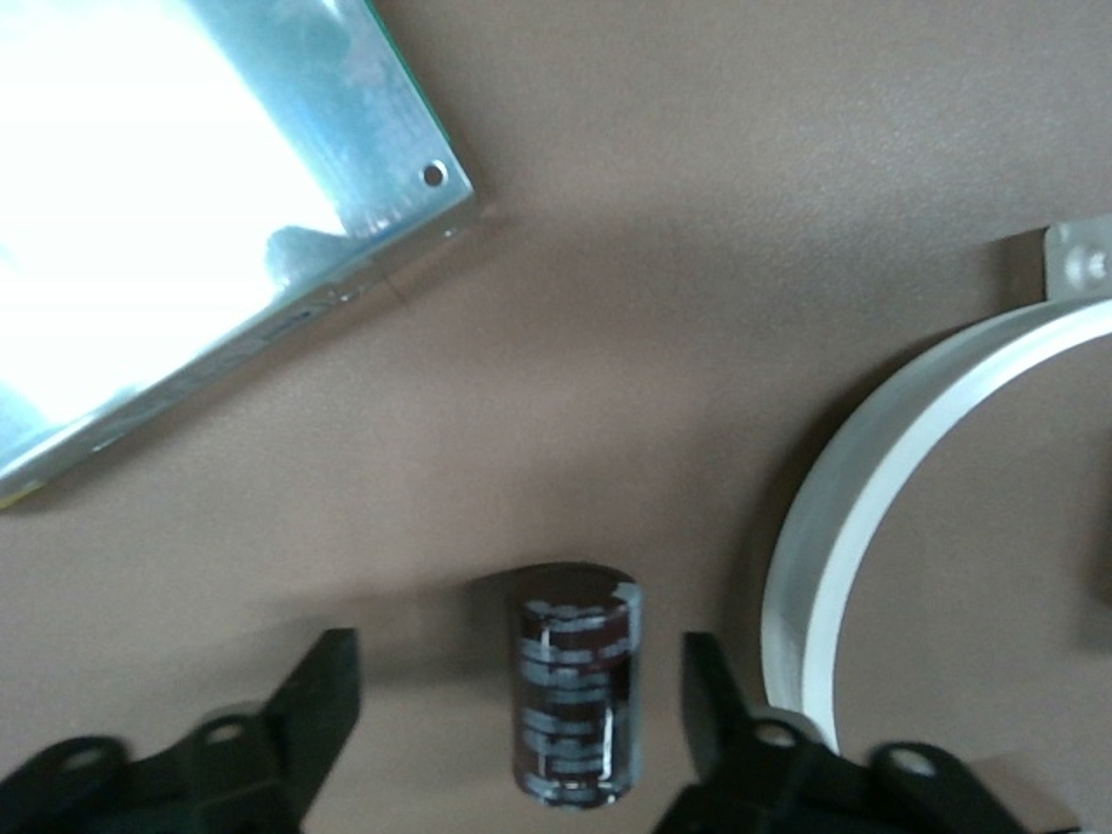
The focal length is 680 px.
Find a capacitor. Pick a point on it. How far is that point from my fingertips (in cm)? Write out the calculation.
Where the fingertips would meet: at (519, 679), depth: about 16.4 cm
Capacitor: at (574, 608), depth: about 13.9 cm
Forward = object depth - fingertip depth = 13.9 - 16.4 = -2.5 cm
Right of the fingertips: about 1.3 cm
Down from the fingertips: about -2.4 cm
Total distance = sqrt(forward^2 + right^2 + down^2) = sqrt((-2.5)^2 + 1.3^2 + (-2.4)^2) = 3.7 cm
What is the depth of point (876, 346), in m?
0.16
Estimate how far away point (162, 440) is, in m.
0.15
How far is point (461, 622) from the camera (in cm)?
16.5
